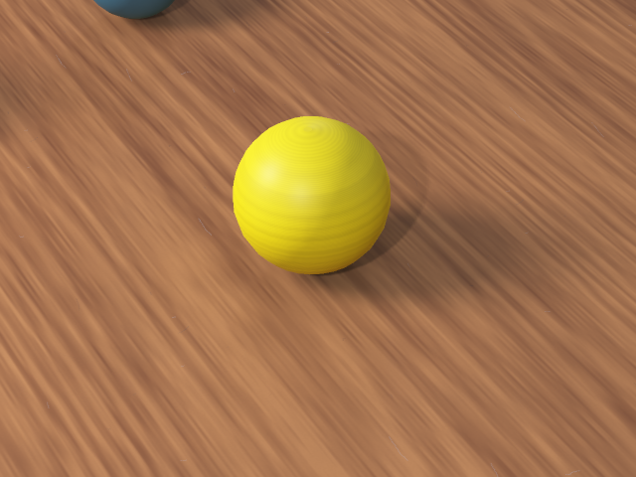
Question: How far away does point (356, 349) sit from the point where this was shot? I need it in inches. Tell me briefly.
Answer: The distance between the lens and point (356, 349) is 29.0 inches.

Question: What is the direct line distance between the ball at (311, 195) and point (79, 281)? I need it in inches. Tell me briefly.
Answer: The straight-line distance between the ball at (311, 195) and point (79, 281) is 4.6 inches.

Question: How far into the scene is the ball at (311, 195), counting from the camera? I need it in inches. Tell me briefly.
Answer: Along the camera's viewing axis, the ball at (311, 195) is 28.8 inches out.

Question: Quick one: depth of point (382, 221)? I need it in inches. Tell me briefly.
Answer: From where the picture was taken, point (382, 221) is about 29.7 inches away.

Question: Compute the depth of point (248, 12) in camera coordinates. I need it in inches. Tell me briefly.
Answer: The distance from the camera to point (248, 12) is 37.7 inches.

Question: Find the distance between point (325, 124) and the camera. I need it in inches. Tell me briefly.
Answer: The z-distance from the camera to point (325, 124) is 29.5 inches.

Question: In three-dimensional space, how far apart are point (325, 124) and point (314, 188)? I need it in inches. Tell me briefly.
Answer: The actual distance between point (325, 124) and point (314, 188) is close to 1.3 inches.

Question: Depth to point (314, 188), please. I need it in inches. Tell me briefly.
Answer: Seen from the camera, point (314, 188) lies at a depth of 28.8 inches.

